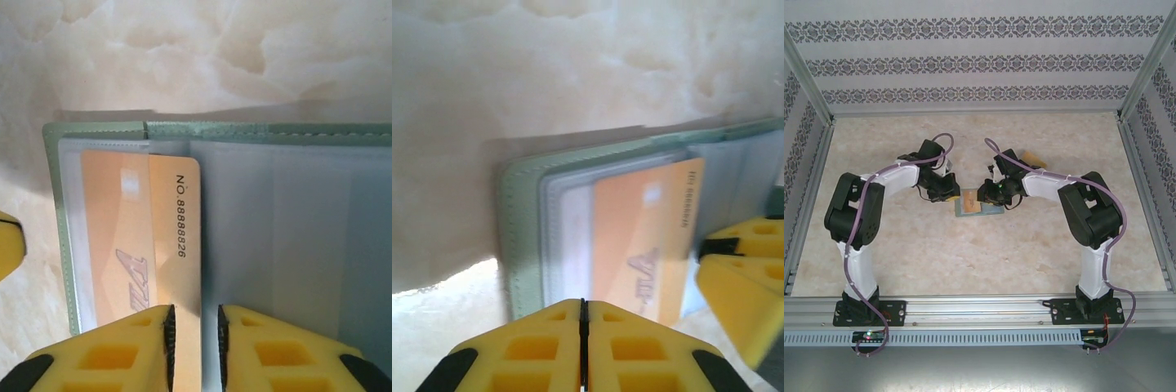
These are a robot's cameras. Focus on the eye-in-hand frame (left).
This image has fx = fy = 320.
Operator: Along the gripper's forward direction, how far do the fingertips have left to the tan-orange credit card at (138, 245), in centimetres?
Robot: About 1.7 centimetres.
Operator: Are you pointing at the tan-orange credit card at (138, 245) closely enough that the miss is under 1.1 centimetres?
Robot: No.
